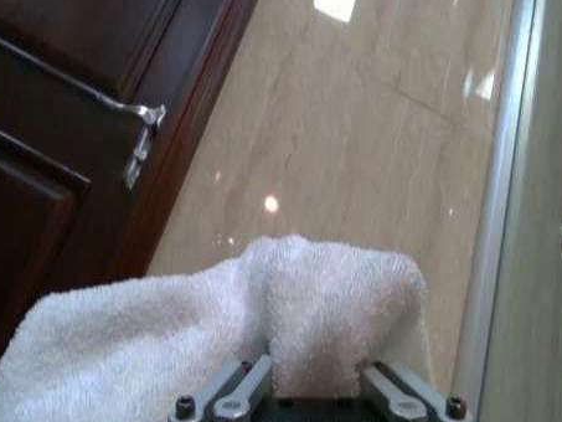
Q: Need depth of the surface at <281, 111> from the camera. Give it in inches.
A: The depth is 29.8 in.
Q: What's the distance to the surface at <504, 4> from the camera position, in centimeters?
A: Estimated at 91.5 cm.
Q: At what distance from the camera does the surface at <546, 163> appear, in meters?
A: Its depth is about 0.761 m.
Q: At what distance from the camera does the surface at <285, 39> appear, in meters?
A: Estimated at 0.807 m.
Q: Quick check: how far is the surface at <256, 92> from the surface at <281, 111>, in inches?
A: 2.2 in
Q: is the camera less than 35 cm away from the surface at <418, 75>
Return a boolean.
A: False
